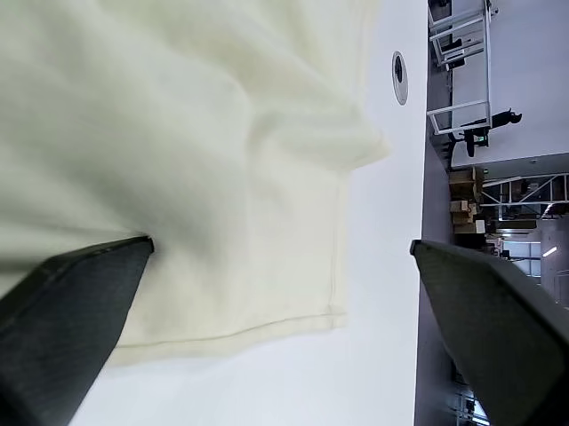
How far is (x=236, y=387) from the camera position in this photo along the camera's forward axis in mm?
128

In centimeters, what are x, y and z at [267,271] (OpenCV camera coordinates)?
(-0.9, 2.4, 14.6)

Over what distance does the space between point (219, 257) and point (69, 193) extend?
0.054 m

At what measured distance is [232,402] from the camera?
127 mm

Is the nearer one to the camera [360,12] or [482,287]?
[482,287]

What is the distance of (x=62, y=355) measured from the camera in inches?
2.28

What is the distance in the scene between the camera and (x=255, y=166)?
13.5 cm

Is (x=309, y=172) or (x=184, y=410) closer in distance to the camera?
(x=184, y=410)

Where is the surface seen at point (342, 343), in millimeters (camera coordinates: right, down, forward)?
(49, 95, 222)

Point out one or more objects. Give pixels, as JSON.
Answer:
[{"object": "cloth", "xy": [178, 132]}]

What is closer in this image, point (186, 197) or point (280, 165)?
point (186, 197)

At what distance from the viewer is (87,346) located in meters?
0.065

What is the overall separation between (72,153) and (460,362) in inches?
4.92

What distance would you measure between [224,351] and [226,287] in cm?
3.0

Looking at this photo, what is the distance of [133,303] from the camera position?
9.3cm

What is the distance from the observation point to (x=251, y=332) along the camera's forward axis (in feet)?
0.448

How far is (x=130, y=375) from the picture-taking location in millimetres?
91

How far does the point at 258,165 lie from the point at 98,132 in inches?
2.75
